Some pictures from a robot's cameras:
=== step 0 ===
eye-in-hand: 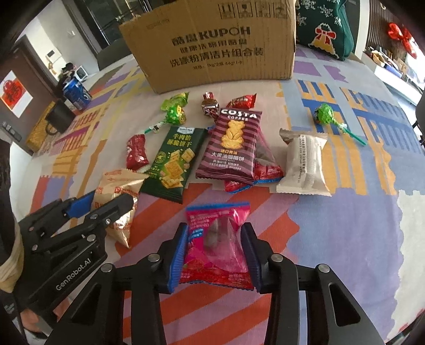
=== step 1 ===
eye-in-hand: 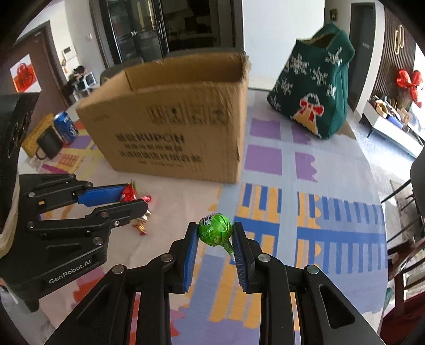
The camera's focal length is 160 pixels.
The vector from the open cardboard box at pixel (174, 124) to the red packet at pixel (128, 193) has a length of 3.2 inches.
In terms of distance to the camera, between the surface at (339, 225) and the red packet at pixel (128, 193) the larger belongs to the surface at (339, 225).
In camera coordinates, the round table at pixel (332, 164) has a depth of 9.6 inches.
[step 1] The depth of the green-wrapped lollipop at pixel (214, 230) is 4.1 inches.
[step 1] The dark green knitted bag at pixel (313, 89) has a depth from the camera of 8.7 inches.
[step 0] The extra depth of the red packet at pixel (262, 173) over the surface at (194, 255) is 1.3 inches.
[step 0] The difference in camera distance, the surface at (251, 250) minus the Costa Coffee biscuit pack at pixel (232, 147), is -2.0 inches.
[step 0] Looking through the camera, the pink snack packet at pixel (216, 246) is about 4.3 inches away.
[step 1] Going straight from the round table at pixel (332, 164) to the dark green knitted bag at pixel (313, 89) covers 5.6 inches.
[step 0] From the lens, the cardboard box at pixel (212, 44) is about 6.2 inches away.
